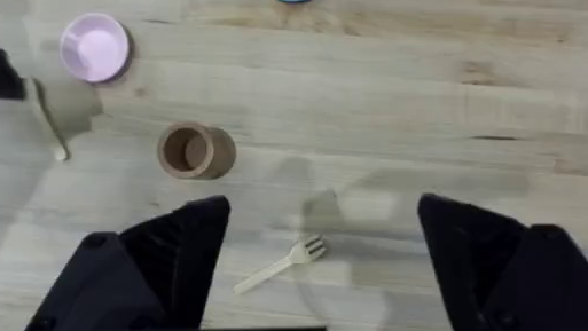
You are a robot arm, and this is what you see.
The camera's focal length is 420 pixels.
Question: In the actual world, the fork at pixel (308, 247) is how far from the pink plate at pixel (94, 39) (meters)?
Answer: About 0.343m apart.

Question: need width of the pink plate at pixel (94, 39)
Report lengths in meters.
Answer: 0.079m wide.

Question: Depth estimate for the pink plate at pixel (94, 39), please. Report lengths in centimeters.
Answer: Maybe 48.3cm.

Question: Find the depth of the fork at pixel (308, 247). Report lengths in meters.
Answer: Roughly 0.464m.

